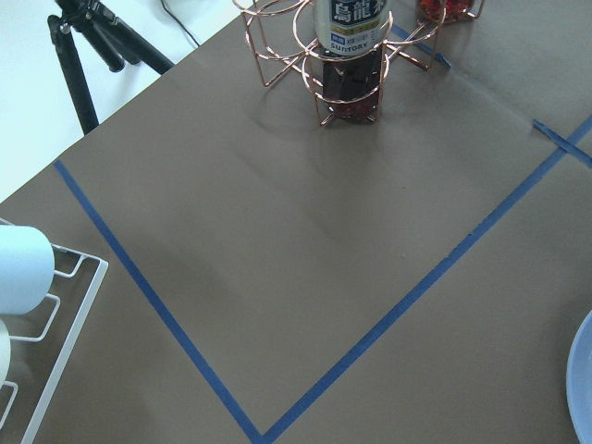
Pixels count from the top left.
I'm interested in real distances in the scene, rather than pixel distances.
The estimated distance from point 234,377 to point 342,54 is 306 mm.
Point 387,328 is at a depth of 391 mm.
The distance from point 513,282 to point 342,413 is 192 mm.
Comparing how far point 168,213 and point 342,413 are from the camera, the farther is point 168,213.
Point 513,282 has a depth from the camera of 388 mm.
